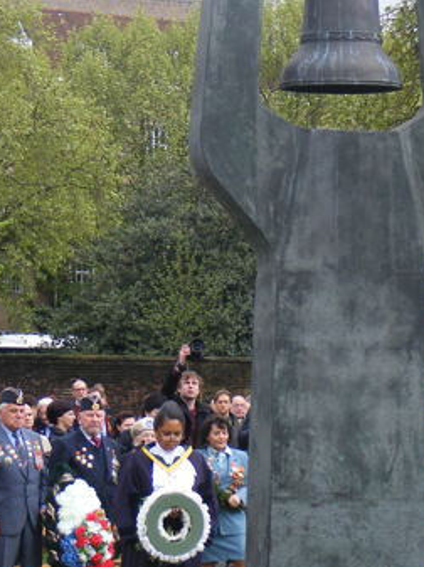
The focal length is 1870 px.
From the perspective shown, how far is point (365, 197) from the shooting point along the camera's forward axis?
9.06 metres

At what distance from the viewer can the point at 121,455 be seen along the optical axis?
753 inches

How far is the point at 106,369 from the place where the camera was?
139 feet

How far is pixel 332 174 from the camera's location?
9.05 meters

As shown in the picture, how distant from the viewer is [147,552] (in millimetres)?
13448

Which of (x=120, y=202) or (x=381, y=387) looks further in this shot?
(x=120, y=202)

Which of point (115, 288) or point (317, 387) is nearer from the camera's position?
point (317, 387)

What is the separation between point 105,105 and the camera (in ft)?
218

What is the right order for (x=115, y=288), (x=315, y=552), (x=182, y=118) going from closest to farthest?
(x=315, y=552), (x=115, y=288), (x=182, y=118)

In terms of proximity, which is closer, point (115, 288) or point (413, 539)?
point (413, 539)

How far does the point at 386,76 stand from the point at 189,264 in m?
39.7

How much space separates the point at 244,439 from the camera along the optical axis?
2069 centimetres

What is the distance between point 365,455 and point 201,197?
42.0 metres

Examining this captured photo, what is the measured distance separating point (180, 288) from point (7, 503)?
3201cm

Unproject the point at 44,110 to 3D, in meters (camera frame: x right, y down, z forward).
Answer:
(-5.12, -5.30, 57.29)

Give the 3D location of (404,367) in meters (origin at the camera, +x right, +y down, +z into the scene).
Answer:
(0.93, 0.41, 9.02)

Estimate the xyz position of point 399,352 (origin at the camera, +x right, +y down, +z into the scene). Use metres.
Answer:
(0.90, 0.33, 9.02)

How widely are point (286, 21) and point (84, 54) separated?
25.4 ft

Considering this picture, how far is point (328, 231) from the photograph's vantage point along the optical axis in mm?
9021

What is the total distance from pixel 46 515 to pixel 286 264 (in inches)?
322

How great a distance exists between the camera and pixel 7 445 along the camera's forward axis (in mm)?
16776

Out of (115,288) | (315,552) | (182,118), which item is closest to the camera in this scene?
(315,552)

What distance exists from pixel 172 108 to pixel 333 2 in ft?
181
